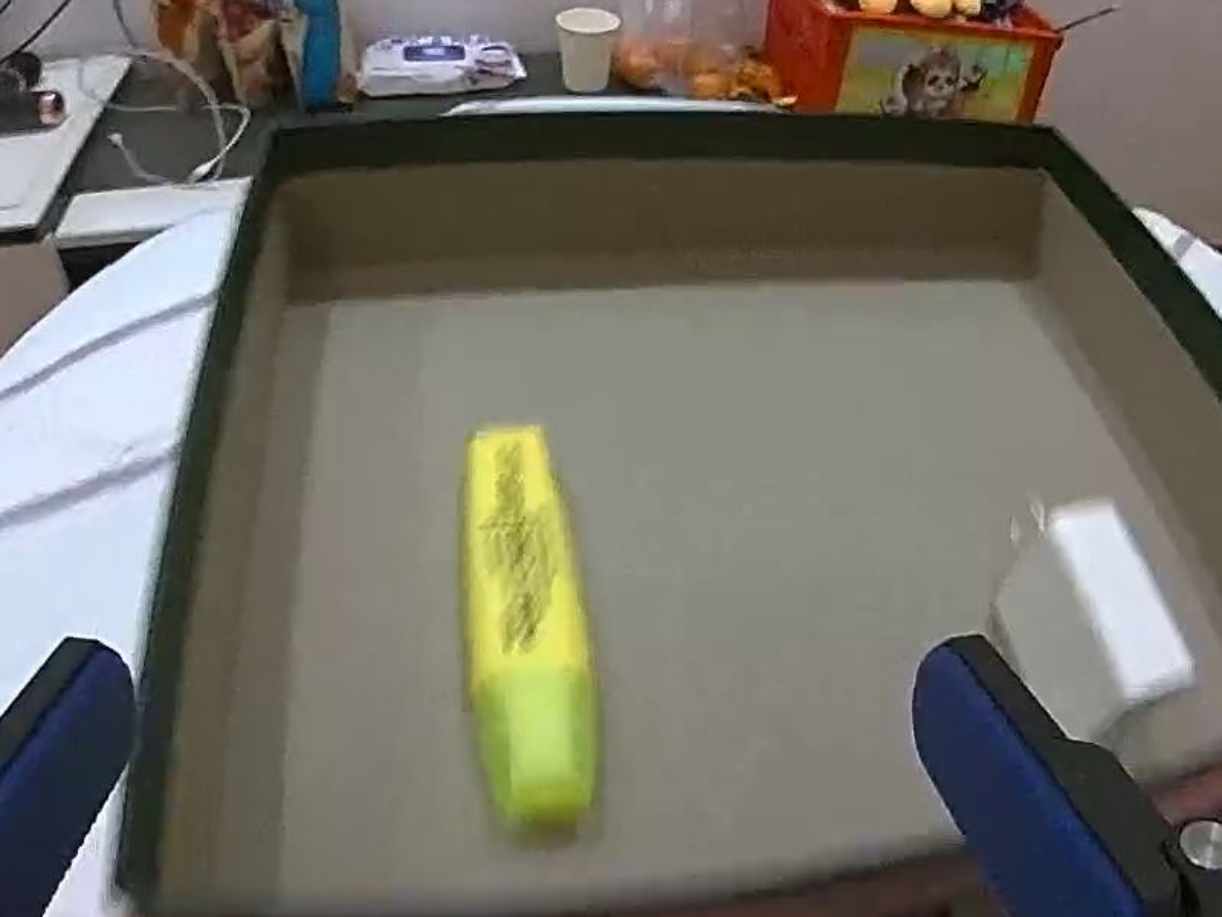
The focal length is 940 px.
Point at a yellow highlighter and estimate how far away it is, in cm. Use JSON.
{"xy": [527, 648], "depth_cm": 19.8}
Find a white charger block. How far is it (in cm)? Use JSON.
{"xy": [1097, 618], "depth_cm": 17.3}
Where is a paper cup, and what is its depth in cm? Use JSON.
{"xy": [588, 45], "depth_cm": 106.9}
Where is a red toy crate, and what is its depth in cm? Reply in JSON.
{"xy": [906, 42], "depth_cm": 95.9}
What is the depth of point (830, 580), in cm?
22.9
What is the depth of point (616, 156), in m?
0.301
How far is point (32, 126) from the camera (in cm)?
97.8
